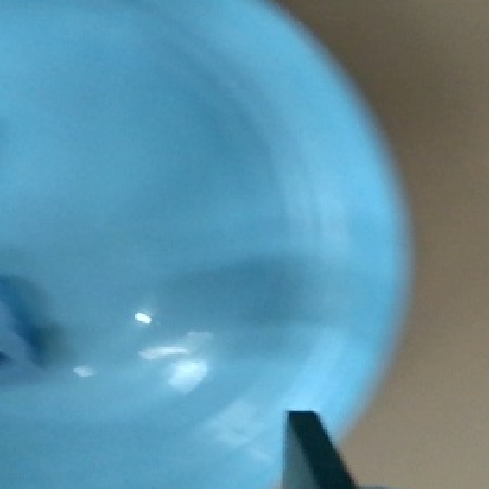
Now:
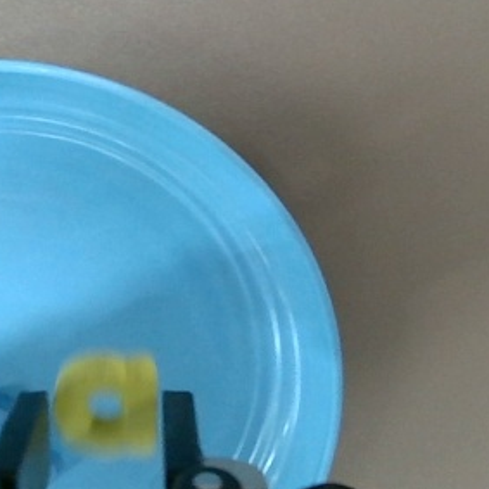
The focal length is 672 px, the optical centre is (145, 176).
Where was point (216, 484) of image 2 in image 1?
on the gripper
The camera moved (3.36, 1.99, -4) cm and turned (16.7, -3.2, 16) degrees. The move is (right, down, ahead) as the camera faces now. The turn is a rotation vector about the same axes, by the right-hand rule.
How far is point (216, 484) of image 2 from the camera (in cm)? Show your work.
In image 1: it moves with the camera, so can't triangulate
Estimated depth ≈ 11.6 cm
